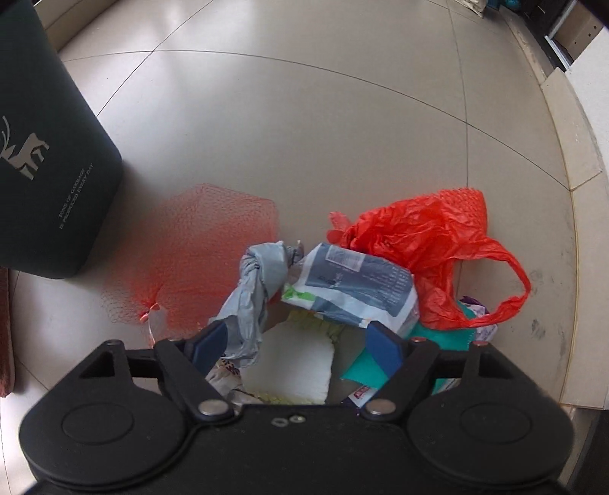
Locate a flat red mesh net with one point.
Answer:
(202,251)

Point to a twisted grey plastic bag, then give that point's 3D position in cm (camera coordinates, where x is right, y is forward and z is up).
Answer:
(255, 293), at (-3.2, 21.7, -2.6)

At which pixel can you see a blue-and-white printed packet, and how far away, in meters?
(358, 289), 0.238 meters

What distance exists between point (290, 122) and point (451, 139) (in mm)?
239

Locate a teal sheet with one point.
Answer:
(365,366)

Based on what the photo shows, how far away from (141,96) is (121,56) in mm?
196

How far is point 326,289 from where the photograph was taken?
0.789ft

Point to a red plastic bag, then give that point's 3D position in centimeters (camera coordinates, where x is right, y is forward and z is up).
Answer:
(430, 251), at (12.0, 23.9, 0.7)

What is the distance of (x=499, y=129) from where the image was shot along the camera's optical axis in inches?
14.70

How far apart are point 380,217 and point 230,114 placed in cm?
24.4

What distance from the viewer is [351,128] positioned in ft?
1.125

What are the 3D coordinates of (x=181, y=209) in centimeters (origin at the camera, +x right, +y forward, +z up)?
(-12.7, 29.4, 5.5)

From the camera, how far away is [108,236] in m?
0.285

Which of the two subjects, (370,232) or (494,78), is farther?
(494,78)

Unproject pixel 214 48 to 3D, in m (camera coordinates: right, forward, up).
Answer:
(-0.146, 0.386, 0.371)

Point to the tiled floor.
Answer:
[305,114]

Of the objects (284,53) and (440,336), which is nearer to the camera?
(440,336)

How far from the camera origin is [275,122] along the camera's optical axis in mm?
340

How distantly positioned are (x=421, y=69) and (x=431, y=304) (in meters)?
0.427

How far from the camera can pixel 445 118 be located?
36.4 centimetres

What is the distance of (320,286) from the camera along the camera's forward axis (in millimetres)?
245

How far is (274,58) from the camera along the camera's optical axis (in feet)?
1.246

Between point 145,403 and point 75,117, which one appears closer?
point 145,403
